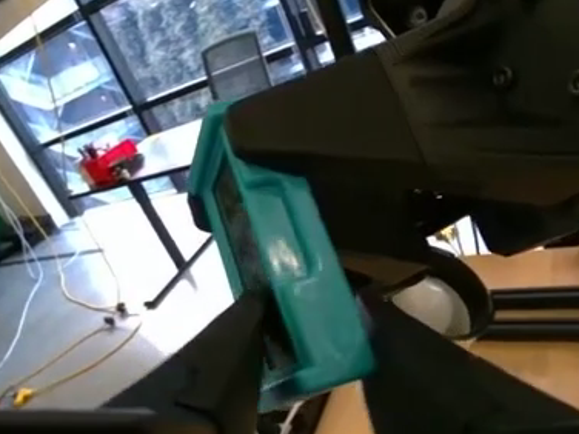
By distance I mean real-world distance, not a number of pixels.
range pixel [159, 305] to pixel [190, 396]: 290.3 cm.
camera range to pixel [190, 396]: 6.1 cm.
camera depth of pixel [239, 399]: 7.0 cm.
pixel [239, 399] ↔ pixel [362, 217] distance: 7.2 cm.
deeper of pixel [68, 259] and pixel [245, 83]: Pixel [68, 259].
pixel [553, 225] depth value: 14.5 cm.
